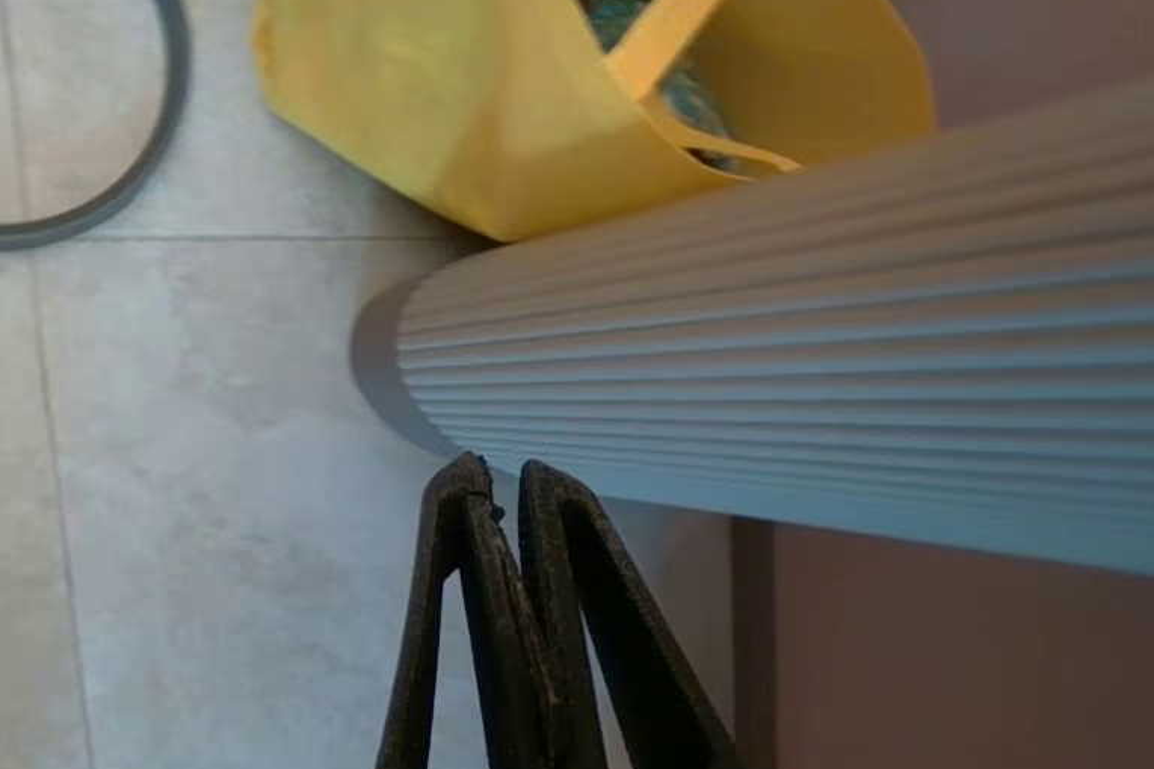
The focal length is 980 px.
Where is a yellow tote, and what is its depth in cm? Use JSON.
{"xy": [494, 117], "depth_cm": 52.0}
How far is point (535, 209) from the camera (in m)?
0.543
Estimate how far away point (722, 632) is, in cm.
90.6
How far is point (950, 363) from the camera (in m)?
0.281
